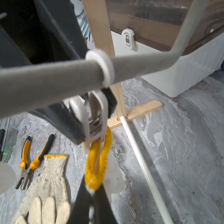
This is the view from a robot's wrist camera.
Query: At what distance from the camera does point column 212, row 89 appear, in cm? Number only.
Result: 37.7
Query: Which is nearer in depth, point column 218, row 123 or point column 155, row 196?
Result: point column 155, row 196
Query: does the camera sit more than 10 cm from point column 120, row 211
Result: yes
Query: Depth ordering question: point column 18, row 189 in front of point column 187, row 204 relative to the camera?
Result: no
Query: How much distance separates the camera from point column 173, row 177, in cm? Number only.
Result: 27.5
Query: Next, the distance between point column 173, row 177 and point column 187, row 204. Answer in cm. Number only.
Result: 4.2
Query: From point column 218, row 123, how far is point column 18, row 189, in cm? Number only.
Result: 52.5
